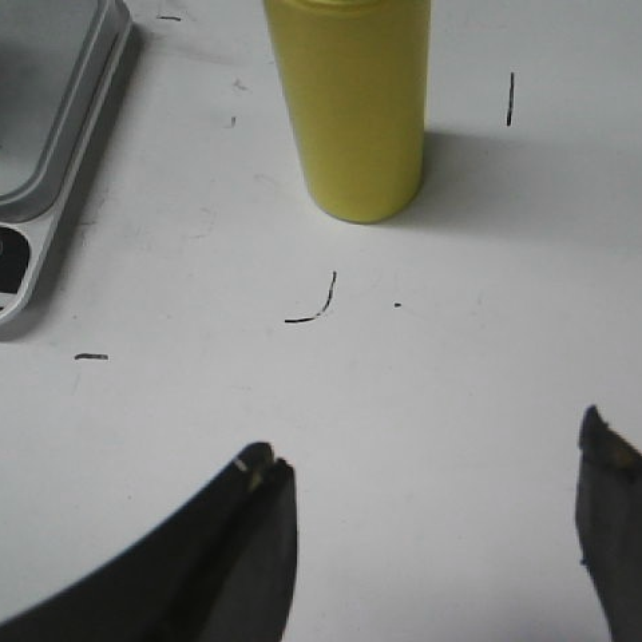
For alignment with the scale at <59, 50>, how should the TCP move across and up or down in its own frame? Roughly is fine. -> 19 centimeters to the left, 7 centimeters up
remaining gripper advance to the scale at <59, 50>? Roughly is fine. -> ~26 centimeters
